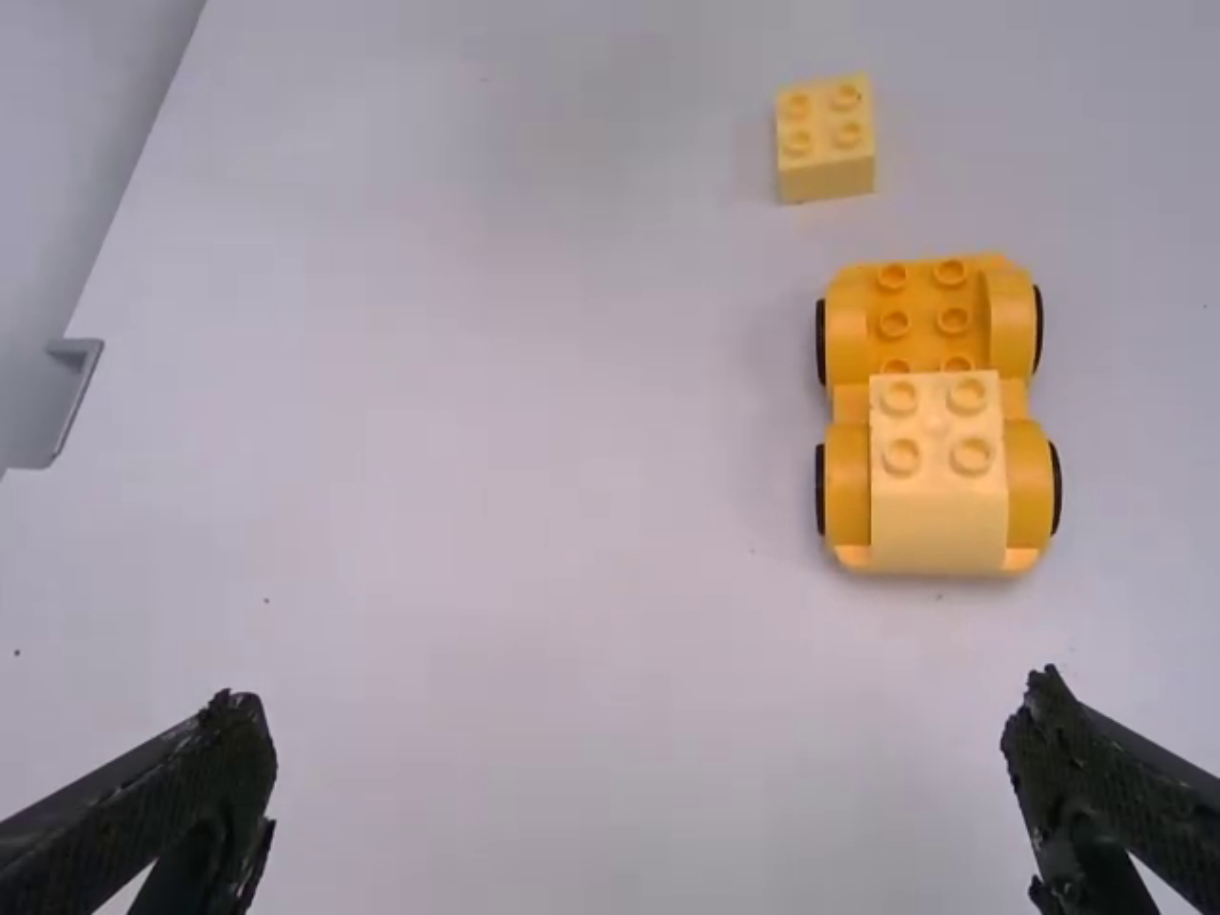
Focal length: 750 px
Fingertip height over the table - 0.13 m
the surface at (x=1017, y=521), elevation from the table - 0.03 m
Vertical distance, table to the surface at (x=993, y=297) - 0.03 m
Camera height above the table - 0.22 m
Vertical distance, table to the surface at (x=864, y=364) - 0.03 m
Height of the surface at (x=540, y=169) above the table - 0.00 m
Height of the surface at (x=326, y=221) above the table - 0.00 m
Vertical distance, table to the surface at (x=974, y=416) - 0.04 m
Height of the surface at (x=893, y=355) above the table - 0.02 m
